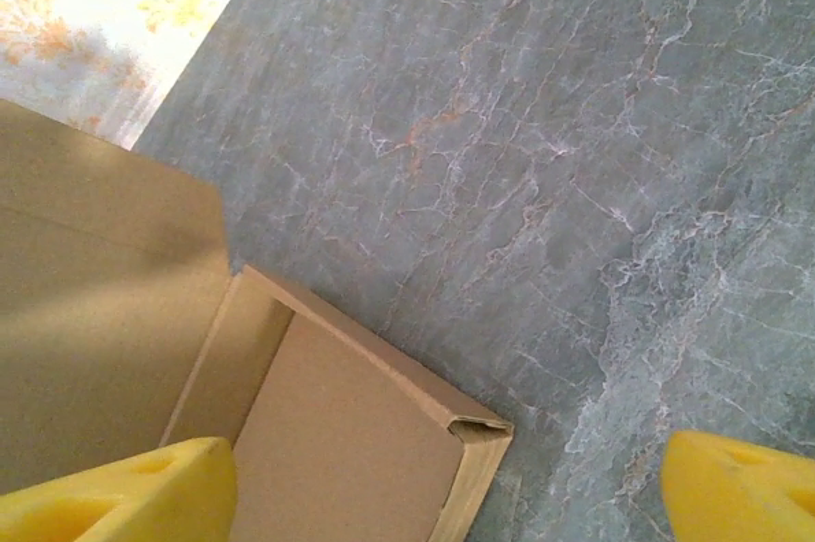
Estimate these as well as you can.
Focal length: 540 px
Operator: For the box near (139, 349), what's the left/right correction for the gripper?
(A) left 4.9 in (B) right 4.9 in
Robot: (A) left 4.9 in
Operator: Is the gripper going to be short of the box near (139, 349) even after moving 2.9 in in the direction it points?
(A) No (B) Yes
Robot: (B) Yes
